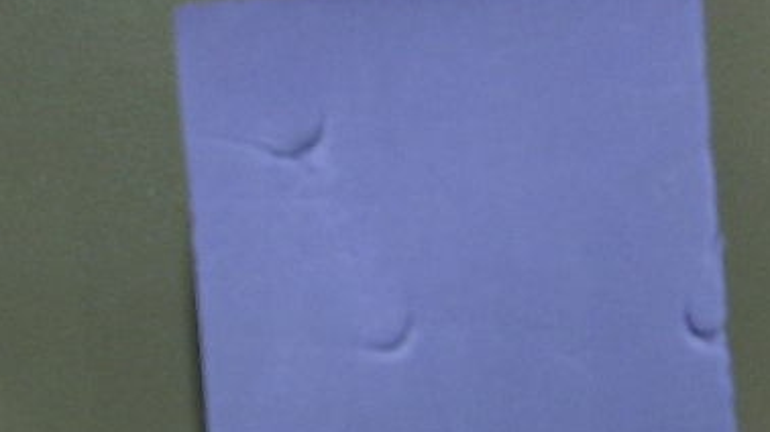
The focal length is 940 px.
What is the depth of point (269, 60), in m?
0.107
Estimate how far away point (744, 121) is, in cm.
17.0
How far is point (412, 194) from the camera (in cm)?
10.7
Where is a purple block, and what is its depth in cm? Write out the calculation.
Pixel: (459, 249)
Edge pixels: (196, 267), (716, 225)
Size in pixels = √((716 − 196)² + (267 − 225)²) = 522 px
Real size ≈ 6.0 cm
Depth = focal length × real size ÷ size in pixels = 940 × 6.0 ÷ 522 = 10.8 cm
